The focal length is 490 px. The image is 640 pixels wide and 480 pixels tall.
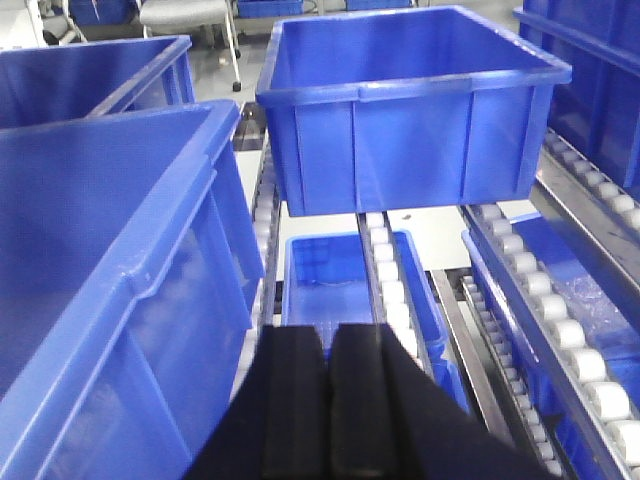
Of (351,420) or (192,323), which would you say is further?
(192,323)

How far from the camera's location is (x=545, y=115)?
56.9 centimetres

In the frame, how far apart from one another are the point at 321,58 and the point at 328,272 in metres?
0.642

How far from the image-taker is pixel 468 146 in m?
0.589

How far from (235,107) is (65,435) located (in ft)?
0.938

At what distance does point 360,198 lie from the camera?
63.1cm

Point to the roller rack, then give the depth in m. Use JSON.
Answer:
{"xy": [560, 329], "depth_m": 0.440}

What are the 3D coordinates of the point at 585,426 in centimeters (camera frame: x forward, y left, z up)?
(37.7, -20.1, -15.4)

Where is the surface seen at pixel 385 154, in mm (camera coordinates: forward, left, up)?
(599, -80, 84)

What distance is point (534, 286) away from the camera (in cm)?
49.4

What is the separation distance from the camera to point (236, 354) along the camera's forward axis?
402 mm

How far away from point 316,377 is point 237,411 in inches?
0.71

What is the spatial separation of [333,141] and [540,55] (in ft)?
0.859

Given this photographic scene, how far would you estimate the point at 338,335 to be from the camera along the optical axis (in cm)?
11.2

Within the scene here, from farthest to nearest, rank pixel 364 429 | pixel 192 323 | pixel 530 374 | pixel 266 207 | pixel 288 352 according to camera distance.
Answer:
pixel 530 374 → pixel 266 207 → pixel 192 323 → pixel 288 352 → pixel 364 429

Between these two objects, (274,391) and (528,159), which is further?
(528,159)

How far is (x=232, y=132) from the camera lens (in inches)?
15.32

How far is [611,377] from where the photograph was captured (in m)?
0.400
